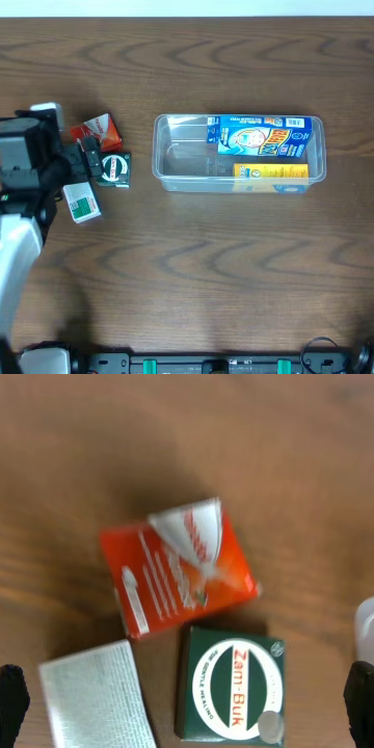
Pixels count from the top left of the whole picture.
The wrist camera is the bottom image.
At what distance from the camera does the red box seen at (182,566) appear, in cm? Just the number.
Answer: 20.6
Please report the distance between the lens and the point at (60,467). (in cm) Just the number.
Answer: 24.4
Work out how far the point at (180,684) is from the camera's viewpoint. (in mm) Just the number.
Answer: 208
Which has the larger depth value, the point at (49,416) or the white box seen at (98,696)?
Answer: point at (49,416)
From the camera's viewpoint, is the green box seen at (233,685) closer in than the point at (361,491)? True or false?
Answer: true
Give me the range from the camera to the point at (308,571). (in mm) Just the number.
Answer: 262
